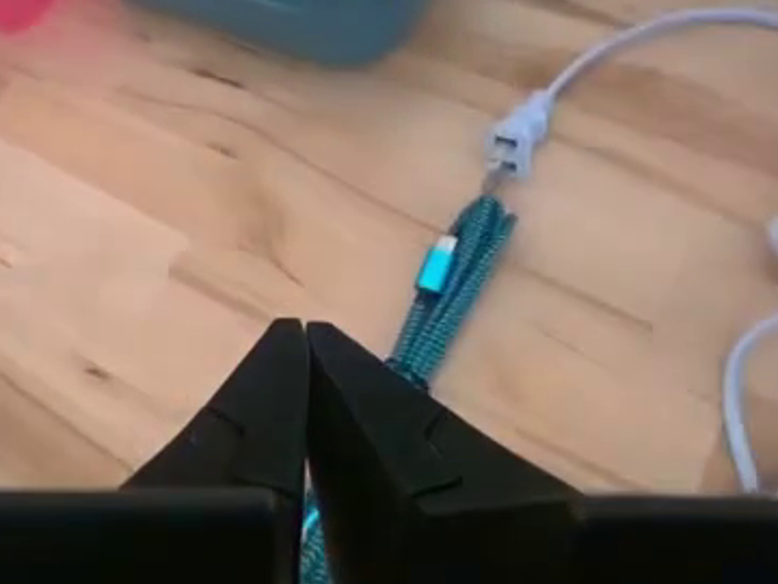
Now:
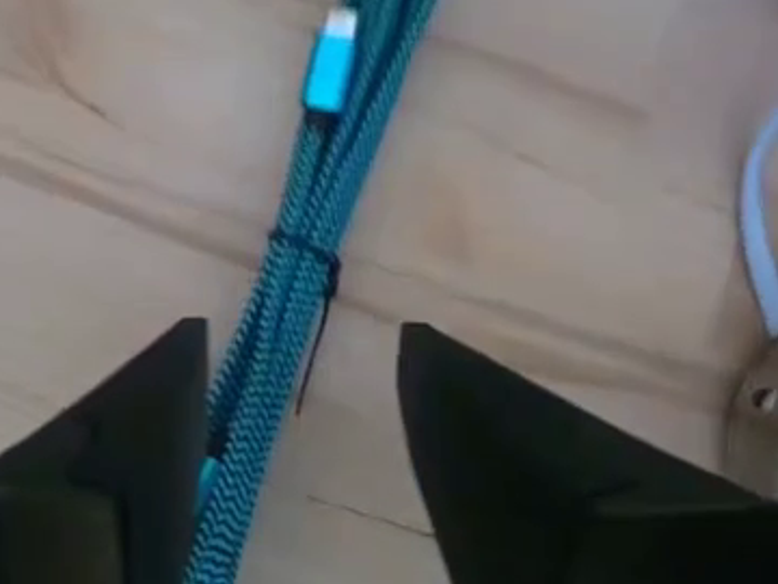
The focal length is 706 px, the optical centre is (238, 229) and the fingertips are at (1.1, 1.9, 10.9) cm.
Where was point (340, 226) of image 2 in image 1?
[431, 363]
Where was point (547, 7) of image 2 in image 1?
[586, 252]
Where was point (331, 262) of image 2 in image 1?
[423, 385]
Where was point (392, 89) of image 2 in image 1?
[474, 285]
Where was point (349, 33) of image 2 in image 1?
[450, 249]
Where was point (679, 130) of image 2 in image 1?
[678, 343]
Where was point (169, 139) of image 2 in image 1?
[332, 298]
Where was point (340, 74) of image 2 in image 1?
[442, 271]
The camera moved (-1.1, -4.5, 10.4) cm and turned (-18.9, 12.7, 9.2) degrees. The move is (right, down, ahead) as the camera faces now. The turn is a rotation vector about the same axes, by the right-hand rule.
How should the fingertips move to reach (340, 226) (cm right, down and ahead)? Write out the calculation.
In image 1: (431, 363)
Lens distortion: small
Without the rotation = (431, 363) rotated by (18.9, -12.7, -9.2) degrees = (269, 108)
Parallax in y = 108 − 226 = -118 px
Pixels from centre = 108 − 229 = -121 px
Depth = (focal length × move down − pixels from centre × move ahead) / parallax = (706 × (-4.5) − (-121) × 10.4) / (-118) = (-3177 − (-1258.4)) / (-118) = -1918.6 / (-118) = 16.3 cm
Right of the camera = (x − centre x) × depth / focal length = (340 − 238) × 16.3 / 706 = 2.4 cm
Down from the camera = (y − centre y) × depth / focal length = (226 − 229) × 16.3 / 706 = -0.1 cm
From the fingertips = (right, down, depth) − fingertips = (2.4, -0.1, 16.3) − (1.1, 1.9, 10.9) = (1.3, -2.0, 5.4) cm
Would the fingertips close on that exact spot? no
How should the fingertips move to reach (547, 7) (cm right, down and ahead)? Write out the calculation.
In image 1: (586, 252)
Lens distortion: small
Without the rotation = (586, 252) rotated by (18.9, -12.7, -9.2) degrees = (401, -23)
Parallax in x = 401 − 547 = -146 px
Pixels from centre = 401 − 238 = 163 px
Depth = (focal length × move right − pixels from centre × move ahead) / parallax = (706 × (-1.1) − 163 × 10.4) / (-146) = (-776.6 − 1695.2) / (-146) = -2471.8 / (-146) = 16.9 cm
Right of the camera = (x − centre x) × depth / focal length = (547 − 238) × 16.9 / 706 = 7.4 cm
Down from the camera = (y − centre y) × depth / focal length = (7 − 229) × 16.9 / 706 = -5.3 cm
From the fingertips = (right, down, depth) − fingertips = (7.4, -5.3, 16.9) − (1.1, 1.9, 10.9) = (6.3, -7.2, 6.0) cm
Would the fingertips close on that exact spot? no
